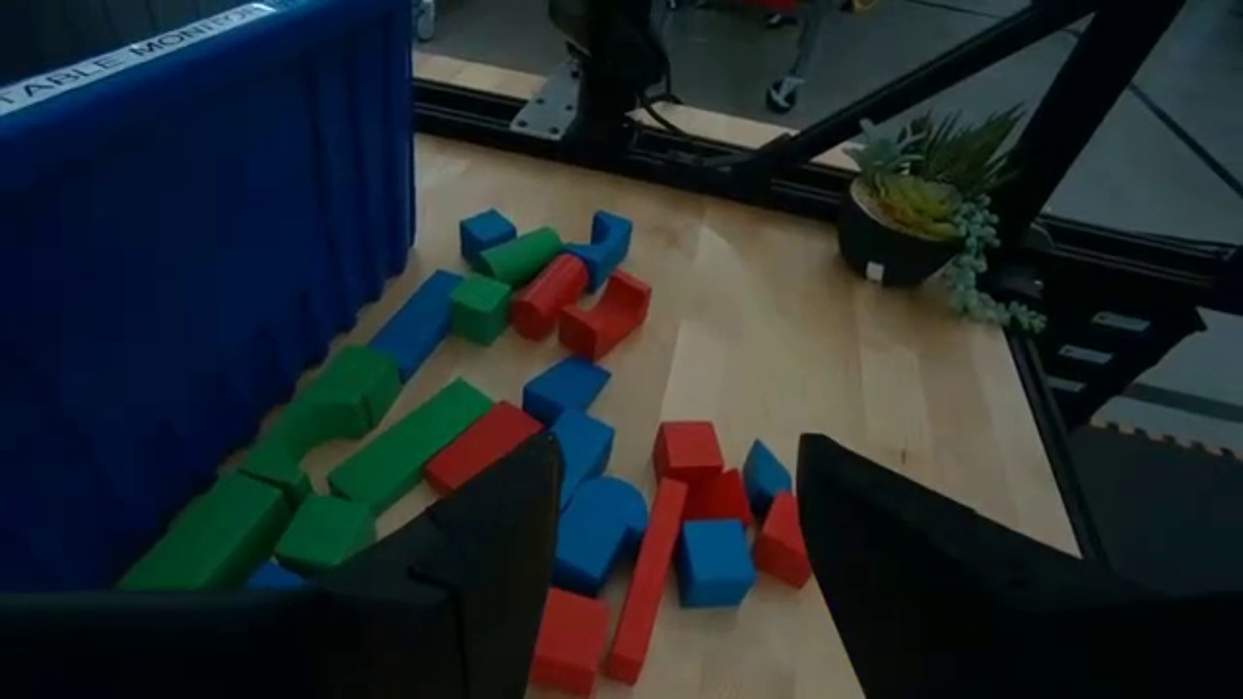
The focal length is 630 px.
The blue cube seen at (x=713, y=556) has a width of 33 mm.
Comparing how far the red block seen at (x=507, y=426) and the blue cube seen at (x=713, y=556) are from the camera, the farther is the red block.
